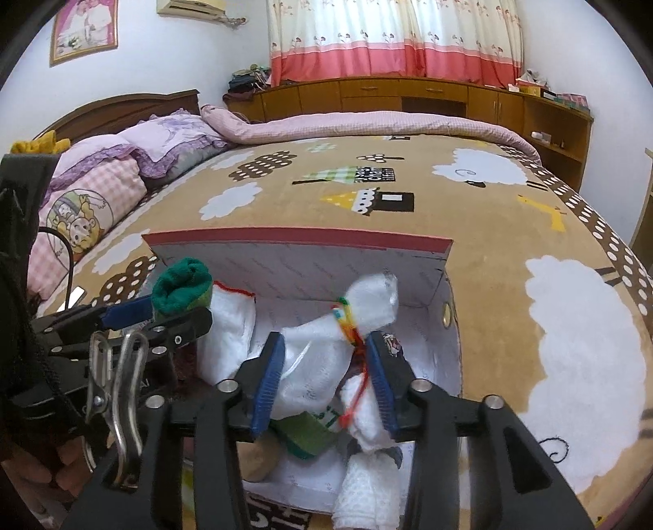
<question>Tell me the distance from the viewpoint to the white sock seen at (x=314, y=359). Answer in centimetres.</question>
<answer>About 12.2 centimetres.</answer>
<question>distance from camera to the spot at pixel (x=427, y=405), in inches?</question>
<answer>2.6 inches, roughly.</answer>
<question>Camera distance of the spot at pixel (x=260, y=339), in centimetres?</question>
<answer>I'd estimate 21.3 centimetres.</answer>
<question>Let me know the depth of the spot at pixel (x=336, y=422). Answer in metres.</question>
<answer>Estimated at 0.133 metres.</answer>
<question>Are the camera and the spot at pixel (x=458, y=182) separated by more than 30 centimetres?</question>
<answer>Yes.</answer>
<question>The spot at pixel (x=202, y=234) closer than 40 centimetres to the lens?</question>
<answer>Yes.</answer>
